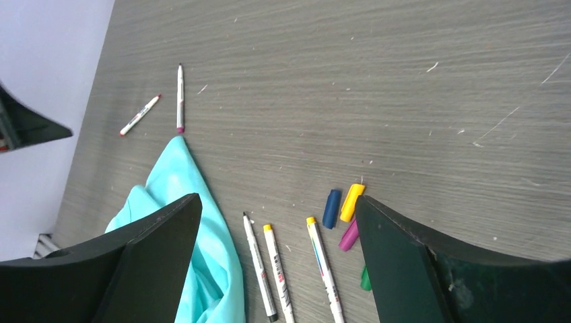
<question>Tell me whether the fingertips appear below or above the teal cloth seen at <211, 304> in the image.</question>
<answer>above</answer>
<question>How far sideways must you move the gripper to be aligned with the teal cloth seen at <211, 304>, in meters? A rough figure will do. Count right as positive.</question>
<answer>-0.08</answer>
